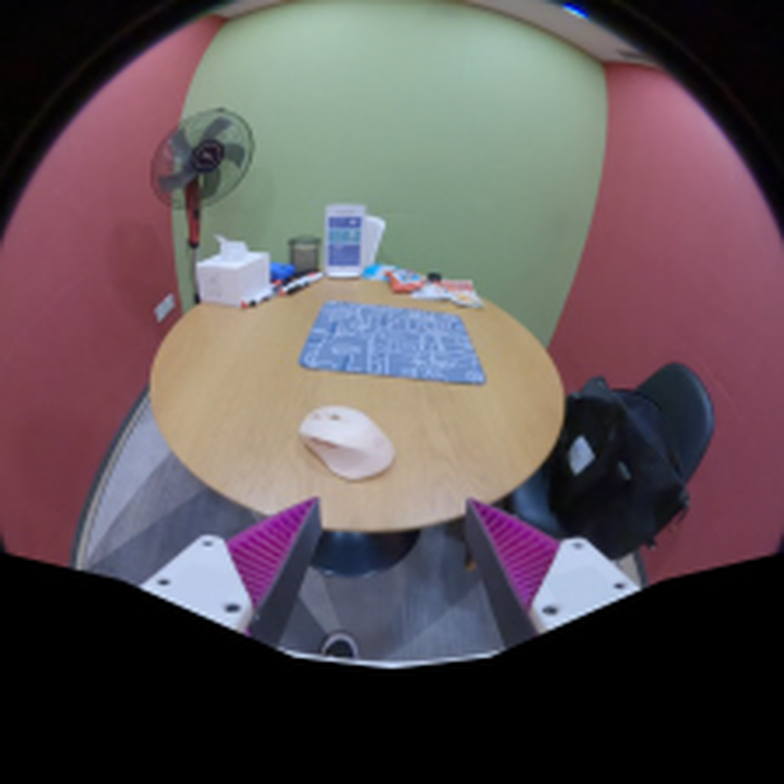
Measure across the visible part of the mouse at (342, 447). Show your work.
True size ≈ 6.8 cm
Opposite edges: (325, 465), (370, 420)
Size in pixels = √((370 − 325)² + (465 − 420)²) = 64 px
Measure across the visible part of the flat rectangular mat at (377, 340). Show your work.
True size ≈ 30.9 cm
Opposite edges: (308, 333), (475, 350)
Size in pixels = √((475 − 308)² + (350 − 333)²) = 168 px
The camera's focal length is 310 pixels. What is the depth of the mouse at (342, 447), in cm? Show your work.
Distance from the camera = focal length × true size / size in pixels = 310 × 6.8 / 64 = 32.9 cm
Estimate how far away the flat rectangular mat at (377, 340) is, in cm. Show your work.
Distance from the camera = focal length × true size / size in pixels = 310 × 30.9 / 168 = 57.0 cm
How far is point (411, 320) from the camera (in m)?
0.619
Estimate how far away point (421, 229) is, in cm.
140.8
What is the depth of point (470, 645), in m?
0.685
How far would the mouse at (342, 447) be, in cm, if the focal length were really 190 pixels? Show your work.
Distance from the camera = focal length × true size / size in pixels = 190 × 6.8 / 64 = 20.2 cm
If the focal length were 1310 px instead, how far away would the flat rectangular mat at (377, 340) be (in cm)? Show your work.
Distance from the camera = focal length × true size / size in pixels = 1310 × 30.9 / 168 = 240.9 cm
